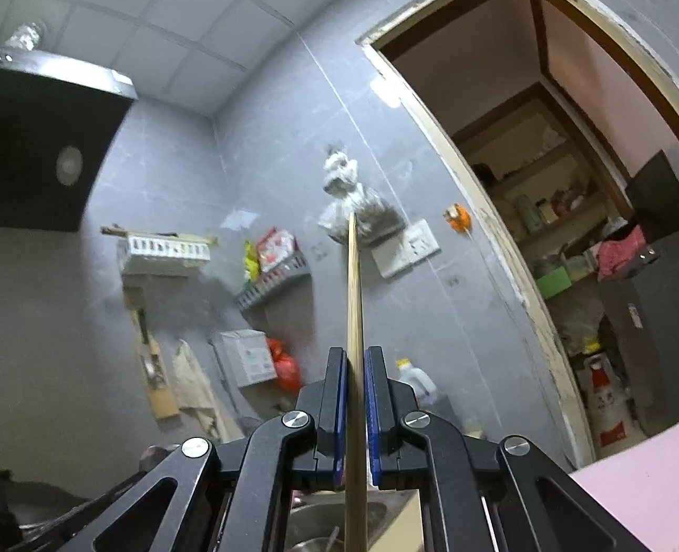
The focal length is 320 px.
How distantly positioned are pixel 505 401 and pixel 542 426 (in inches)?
4.76

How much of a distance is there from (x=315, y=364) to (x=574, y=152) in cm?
193.6

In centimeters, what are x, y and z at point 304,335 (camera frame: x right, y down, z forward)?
(-10.9, 18.4, 98.8)

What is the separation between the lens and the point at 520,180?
175.1 centimetres

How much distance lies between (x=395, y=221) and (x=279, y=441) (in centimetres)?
77.3

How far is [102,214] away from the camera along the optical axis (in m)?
0.735

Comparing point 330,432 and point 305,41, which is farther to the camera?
point 305,41

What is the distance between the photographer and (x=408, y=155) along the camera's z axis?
0.813 meters

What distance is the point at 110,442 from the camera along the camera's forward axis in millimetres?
503

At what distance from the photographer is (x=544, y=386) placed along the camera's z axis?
0.609m

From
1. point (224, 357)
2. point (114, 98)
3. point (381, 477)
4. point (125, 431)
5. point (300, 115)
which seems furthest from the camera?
point (300, 115)

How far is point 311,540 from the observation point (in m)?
0.573

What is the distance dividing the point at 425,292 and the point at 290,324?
45.5 cm

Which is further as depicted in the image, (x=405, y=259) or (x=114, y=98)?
(x=405, y=259)

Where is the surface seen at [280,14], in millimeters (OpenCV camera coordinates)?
(-248, -1055, 975)

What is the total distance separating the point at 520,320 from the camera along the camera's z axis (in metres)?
0.654

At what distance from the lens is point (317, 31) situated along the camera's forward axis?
3.338 ft

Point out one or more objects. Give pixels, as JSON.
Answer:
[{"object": "pink table", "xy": [669, 490]}, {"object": "long wooden chopstick", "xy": [353, 290]}]
